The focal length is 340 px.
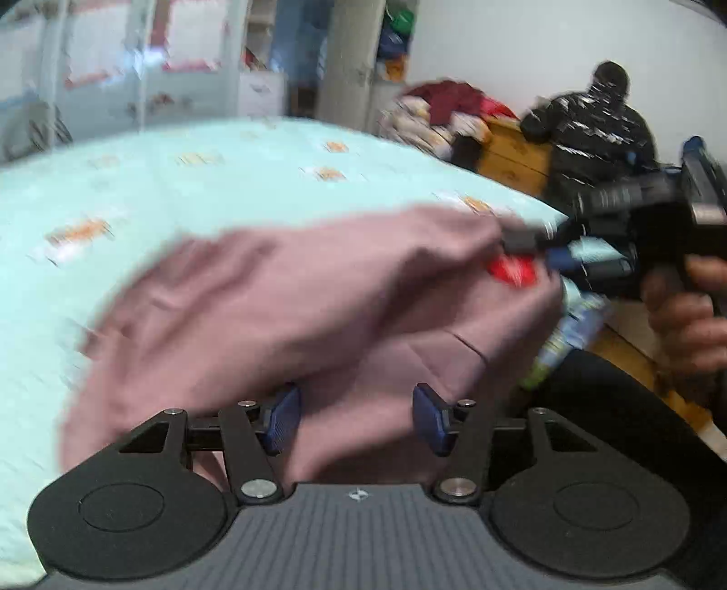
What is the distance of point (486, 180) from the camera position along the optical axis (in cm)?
93.6

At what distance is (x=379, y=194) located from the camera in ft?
2.056

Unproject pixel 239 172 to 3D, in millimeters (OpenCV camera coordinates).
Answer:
(-254, -289, 650)

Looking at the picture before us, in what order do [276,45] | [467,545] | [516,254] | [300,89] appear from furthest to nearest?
[300,89], [276,45], [516,254], [467,545]

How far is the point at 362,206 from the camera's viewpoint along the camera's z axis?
54.7cm

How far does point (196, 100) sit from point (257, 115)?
0.493 m

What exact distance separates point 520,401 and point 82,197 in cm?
78.0

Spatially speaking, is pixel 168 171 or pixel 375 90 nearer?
pixel 168 171

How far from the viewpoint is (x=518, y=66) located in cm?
156.0

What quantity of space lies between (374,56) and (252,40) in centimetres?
101.1

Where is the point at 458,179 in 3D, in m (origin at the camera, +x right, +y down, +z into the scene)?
(0.278, -0.356, 0.864)

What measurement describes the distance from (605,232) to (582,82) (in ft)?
6.692

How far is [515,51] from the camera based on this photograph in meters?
1.525

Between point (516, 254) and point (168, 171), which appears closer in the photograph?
point (516, 254)

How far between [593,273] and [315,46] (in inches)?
144.36

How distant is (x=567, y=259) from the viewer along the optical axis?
209 mm

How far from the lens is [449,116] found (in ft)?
4.886

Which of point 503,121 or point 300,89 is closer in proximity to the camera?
point 503,121

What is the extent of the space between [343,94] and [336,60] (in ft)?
1.401

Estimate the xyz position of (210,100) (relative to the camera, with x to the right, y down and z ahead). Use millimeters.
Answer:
(-1043, -1467, 1889)

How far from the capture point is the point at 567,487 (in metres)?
0.053

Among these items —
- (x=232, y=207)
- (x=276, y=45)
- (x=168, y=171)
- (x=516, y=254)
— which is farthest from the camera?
(x=276, y=45)

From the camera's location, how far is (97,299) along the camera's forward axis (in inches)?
10.10
